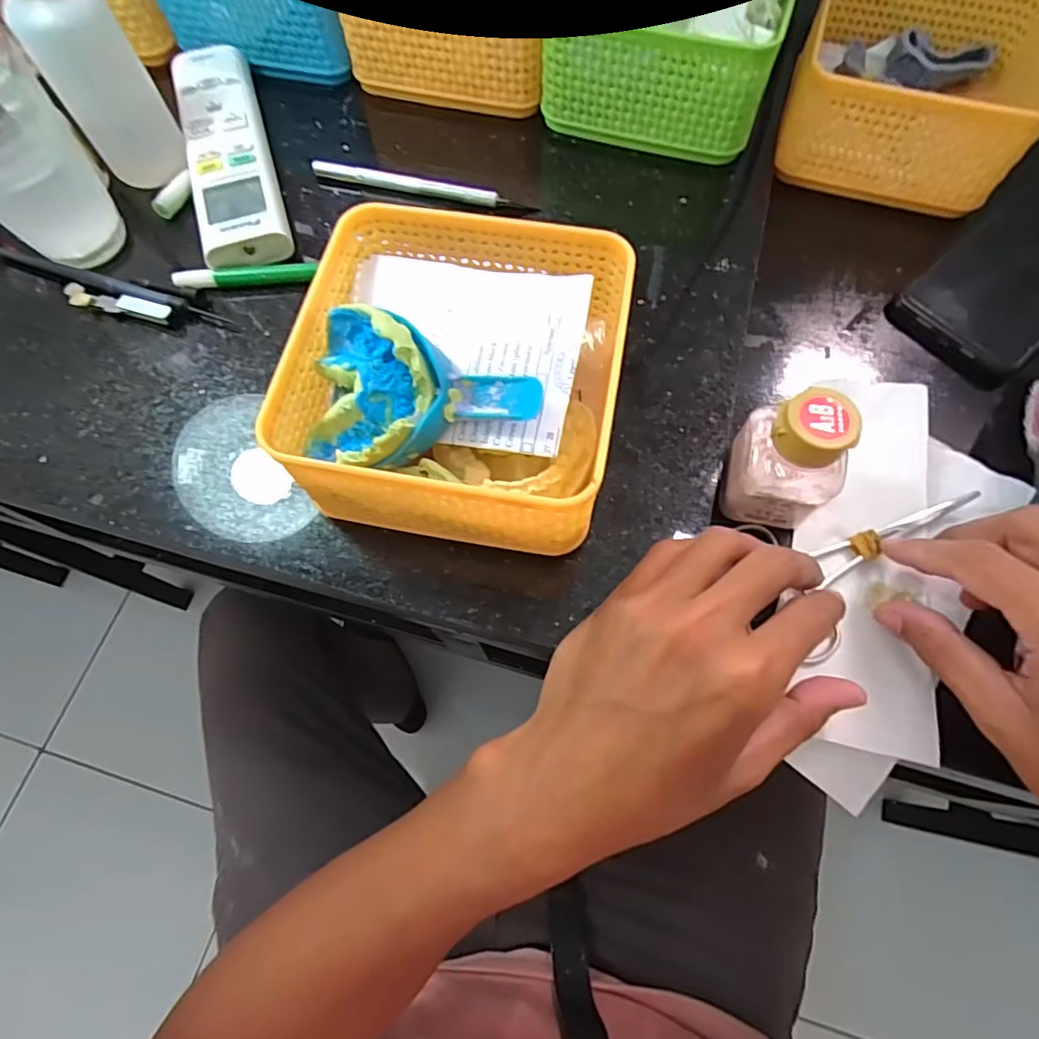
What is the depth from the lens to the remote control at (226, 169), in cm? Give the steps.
Edges: (210, 46), (250, 267)
True size across the view ≈ 13.5 cm
Size in pixels = √((250 − 210)² + (267 − 46)²) = 225 px
Focal length ≈ 560 px
Distance from the camera = focal length × true size / size in pixels = 560 × 13.5 / 225 = 33.6 cm
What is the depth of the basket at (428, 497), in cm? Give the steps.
Edges: (280, 355), (616, 407)
True size across the view ≈ 15.1 cm
Size in pixels = √((616 − 280)² + (407 − 355)²) = 340 px
Distance from the camera = focal length × true size / size in pixels = 560 × 15.1 / 340 = 24.9 cm
